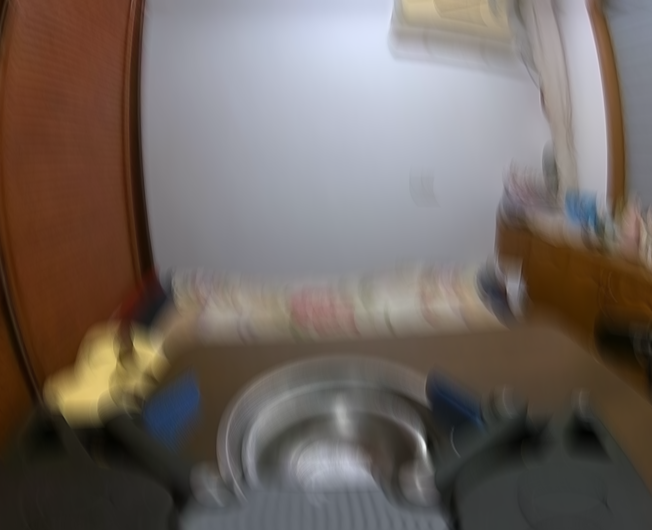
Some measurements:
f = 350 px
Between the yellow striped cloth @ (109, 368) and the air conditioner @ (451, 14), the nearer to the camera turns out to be the yellow striped cloth.
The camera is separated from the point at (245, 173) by 2215mm.
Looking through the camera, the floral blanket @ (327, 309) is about 1365mm away.
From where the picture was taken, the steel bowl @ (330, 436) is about 266mm away.
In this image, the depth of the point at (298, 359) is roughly 486mm.
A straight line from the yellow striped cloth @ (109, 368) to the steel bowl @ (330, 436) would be 484mm long.
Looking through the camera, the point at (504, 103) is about 2134mm away.
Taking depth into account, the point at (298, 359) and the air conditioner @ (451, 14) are 2422mm apart.
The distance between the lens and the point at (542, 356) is 451mm.
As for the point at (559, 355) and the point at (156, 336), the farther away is the point at (156, 336).
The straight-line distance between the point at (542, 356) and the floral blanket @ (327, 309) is 970mm.
